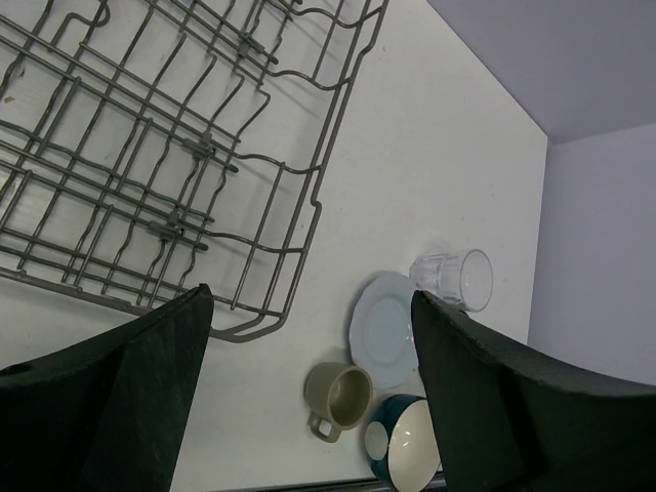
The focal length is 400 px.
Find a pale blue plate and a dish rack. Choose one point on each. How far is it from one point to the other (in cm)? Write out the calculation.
Pale blue plate: at (381, 340), depth ≈ 52.9 cm
Dish rack: at (169, 127), depth ≈ 36.2 cm
Gap in the image plane ≈ 31.6 cm
Depth gap = 52.9 - 36.2 = 16.7 cm
Straight-line distance = √(gap in the image plane² + depth gap²) = √(31.6² + 16.7²) = 35.7 cm
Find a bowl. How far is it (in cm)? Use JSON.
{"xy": [400, 436], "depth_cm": 48.9}
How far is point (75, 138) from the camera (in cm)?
31.4
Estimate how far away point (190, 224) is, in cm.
37.0
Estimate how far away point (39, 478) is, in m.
0.066
